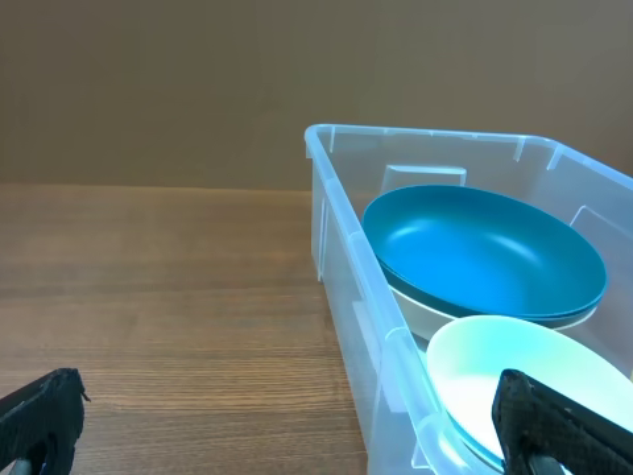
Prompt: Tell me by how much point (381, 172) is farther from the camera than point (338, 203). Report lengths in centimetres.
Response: Looks like 18.4 centimetres.

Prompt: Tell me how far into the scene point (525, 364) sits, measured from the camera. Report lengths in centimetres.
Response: It's 29.4 centimetres away.

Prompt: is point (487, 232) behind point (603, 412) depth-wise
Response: Yep

